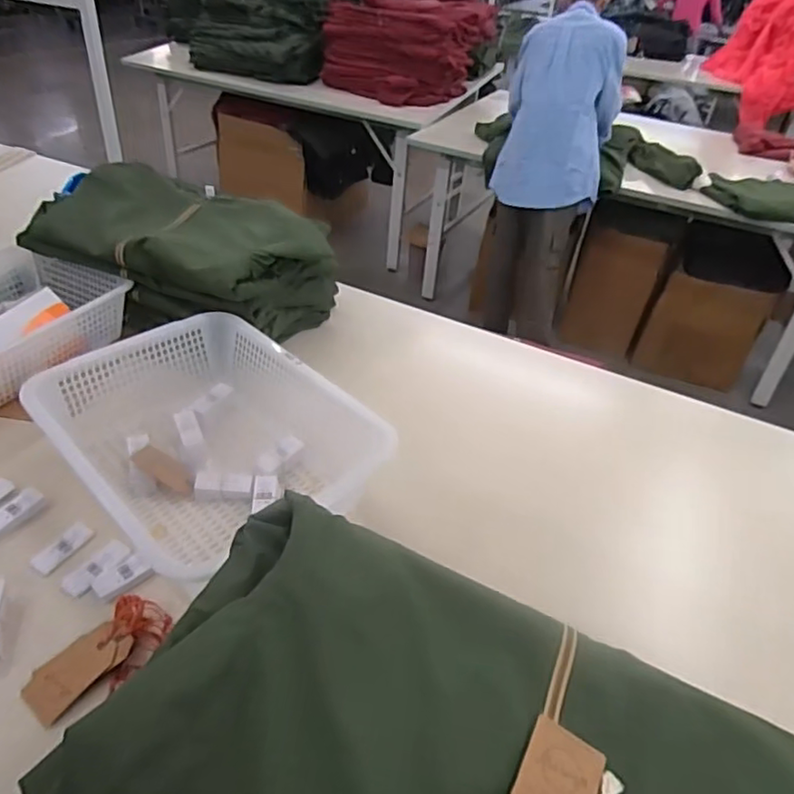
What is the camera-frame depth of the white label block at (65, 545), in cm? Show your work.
Edges: (35, 570), (87, 526)
Actual size across the line of sight ≈ 9.3 cm
Apparent size = sqrt((87 - 35)^2 + (570 - 526)^2) = 68 px
Focal length ≈ 610 px
Depth = focal length * actual size / apparent size = 610 * 9.3 / 68 = 83.4 cm
